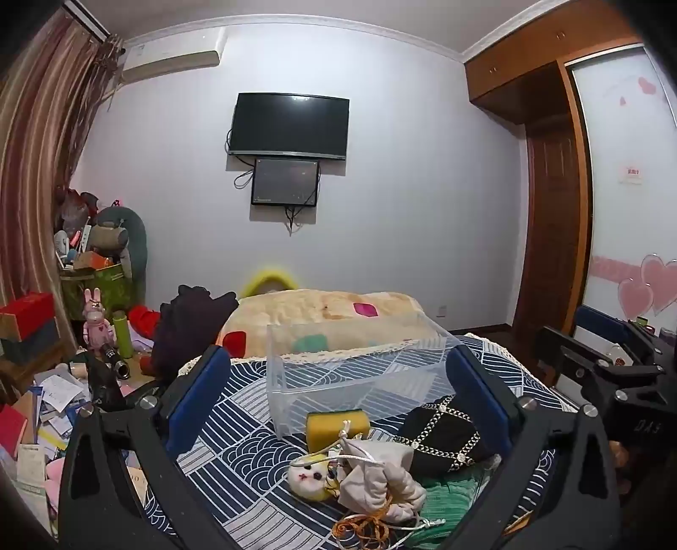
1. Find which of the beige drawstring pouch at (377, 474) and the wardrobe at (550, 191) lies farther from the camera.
the wardrobe
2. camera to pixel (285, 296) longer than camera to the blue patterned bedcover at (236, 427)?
yes
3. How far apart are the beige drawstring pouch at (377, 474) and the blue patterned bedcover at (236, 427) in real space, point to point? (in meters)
~0.201m
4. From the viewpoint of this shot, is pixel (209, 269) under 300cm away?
yes
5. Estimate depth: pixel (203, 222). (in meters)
~1.468m
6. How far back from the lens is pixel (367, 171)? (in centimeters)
~162.3cm
